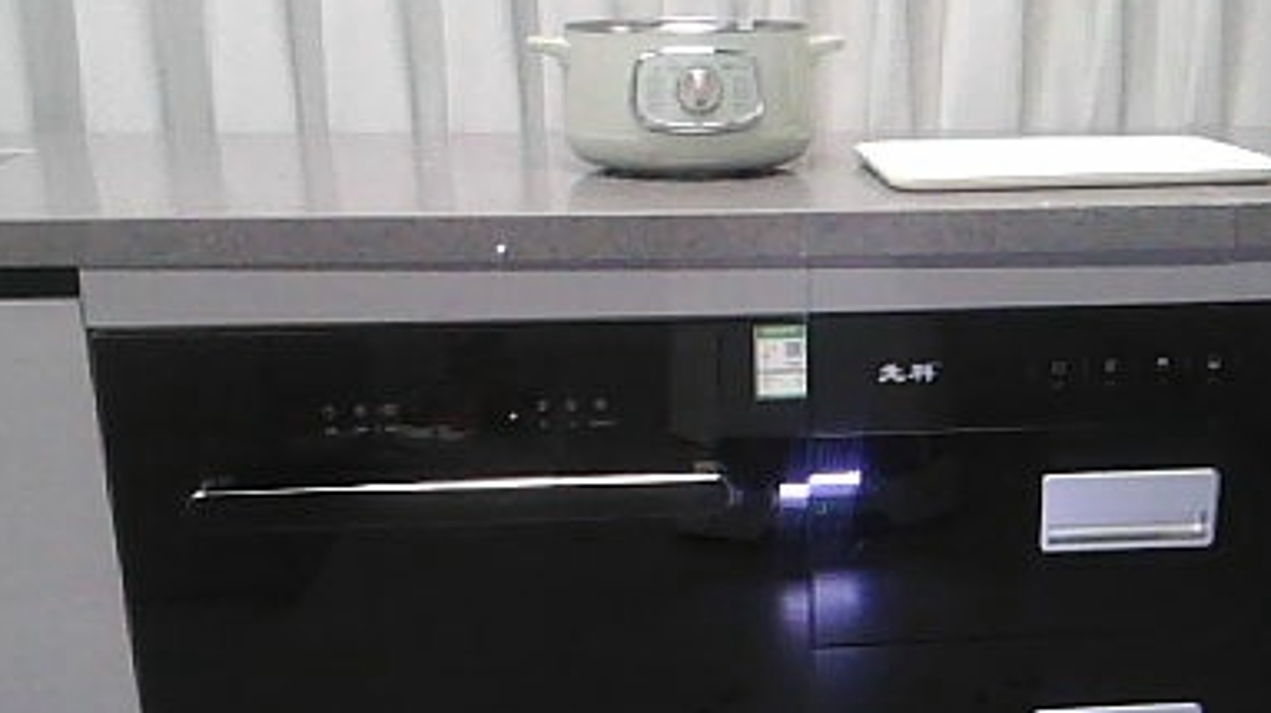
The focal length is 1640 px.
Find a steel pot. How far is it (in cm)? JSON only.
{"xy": [672, 97], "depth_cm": 148.3}
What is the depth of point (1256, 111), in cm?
203.1
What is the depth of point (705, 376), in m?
1.408
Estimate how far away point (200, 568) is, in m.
1.396
